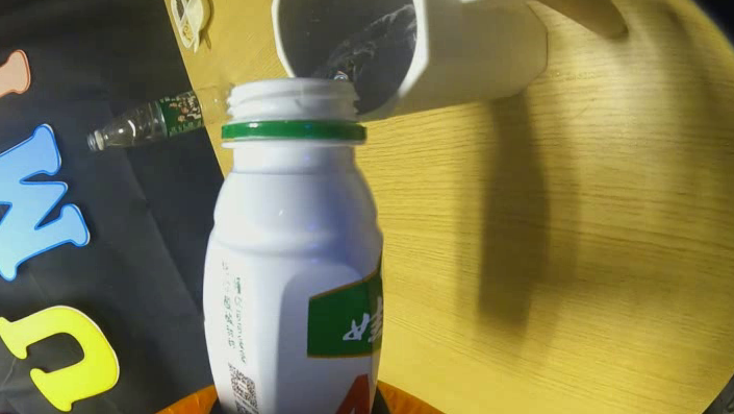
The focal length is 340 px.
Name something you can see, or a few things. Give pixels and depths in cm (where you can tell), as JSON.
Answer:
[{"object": "white plastic bottle", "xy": [290, 283], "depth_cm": 7.8}, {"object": "wooden table", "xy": [598, 263], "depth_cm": 19.3}, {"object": "small clear plastic bottle", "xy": [149, 123]}, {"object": "white cup", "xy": [427, 31], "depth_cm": 9.7}]

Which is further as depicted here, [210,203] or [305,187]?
[210,203]

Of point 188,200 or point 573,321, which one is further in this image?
point 188,200

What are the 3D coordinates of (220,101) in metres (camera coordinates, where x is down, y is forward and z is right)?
(-0.171, 0.414, -0.189)

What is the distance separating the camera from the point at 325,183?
85mm

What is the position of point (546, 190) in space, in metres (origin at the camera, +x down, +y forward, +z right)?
(-0.017, 0.209, 0.122)

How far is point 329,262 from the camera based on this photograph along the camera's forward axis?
0.081 meters

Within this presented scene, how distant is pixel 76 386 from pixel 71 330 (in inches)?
7.23

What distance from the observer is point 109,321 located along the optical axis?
570 millimetres

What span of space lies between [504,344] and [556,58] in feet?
0.879

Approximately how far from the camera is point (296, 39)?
0.155m

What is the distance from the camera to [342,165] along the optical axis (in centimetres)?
9.0

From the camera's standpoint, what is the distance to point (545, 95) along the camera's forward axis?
18.2 centimetres

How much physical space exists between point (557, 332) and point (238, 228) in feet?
0.860

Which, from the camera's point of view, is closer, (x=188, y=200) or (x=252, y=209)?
(x=252, y=209)

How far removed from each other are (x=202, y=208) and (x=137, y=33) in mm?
581

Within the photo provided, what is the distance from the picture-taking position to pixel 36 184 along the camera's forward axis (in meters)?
0.506

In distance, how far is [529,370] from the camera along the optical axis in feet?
0.845
